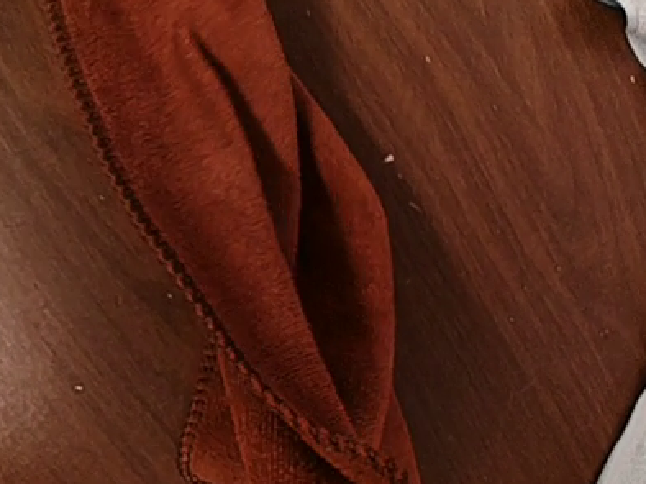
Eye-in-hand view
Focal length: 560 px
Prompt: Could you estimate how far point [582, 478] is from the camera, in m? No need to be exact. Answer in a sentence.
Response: The range from the camera to point [582, 478] is 0.27 m.

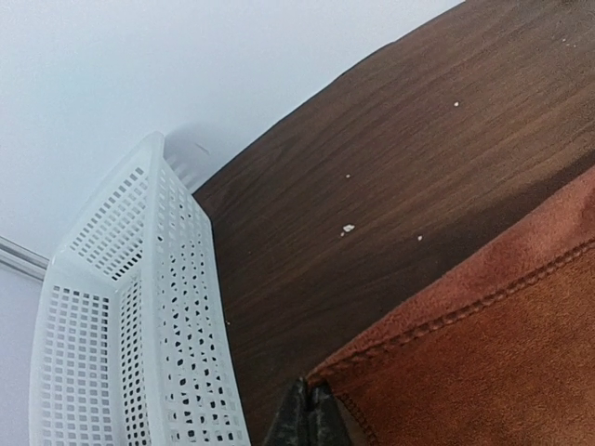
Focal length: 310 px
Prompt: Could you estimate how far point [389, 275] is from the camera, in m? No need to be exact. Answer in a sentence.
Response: The range from the camera to point [389, 275] is 0.20 m.

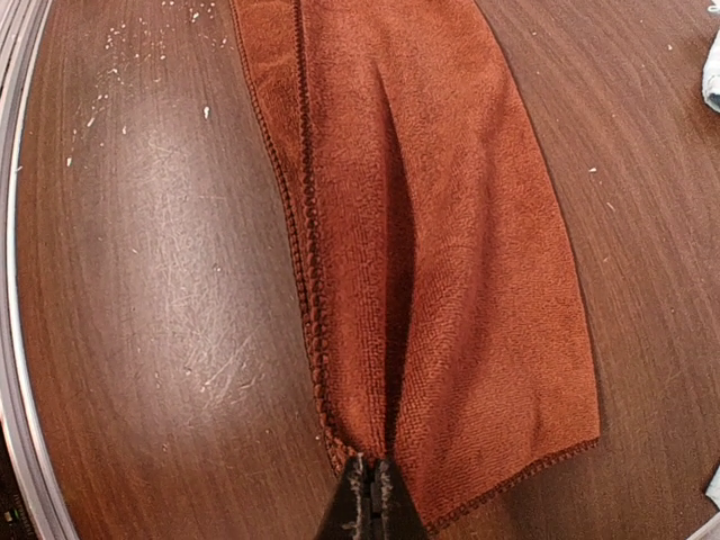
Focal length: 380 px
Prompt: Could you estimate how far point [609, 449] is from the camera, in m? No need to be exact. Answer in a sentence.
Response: The range from the camera to point [609, 449] is 0.16 m.

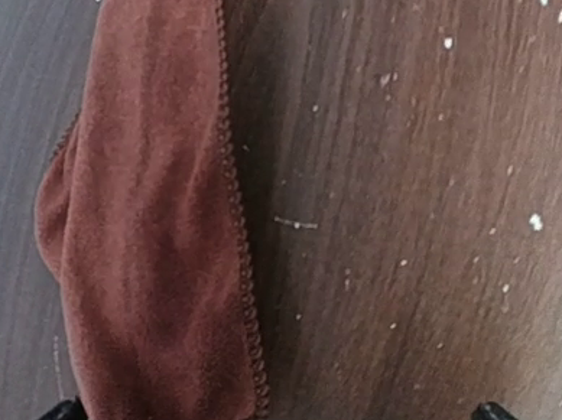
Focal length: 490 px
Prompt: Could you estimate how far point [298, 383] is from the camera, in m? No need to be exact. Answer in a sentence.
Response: The range from the camera to point [298, 383] is 0.18 m.

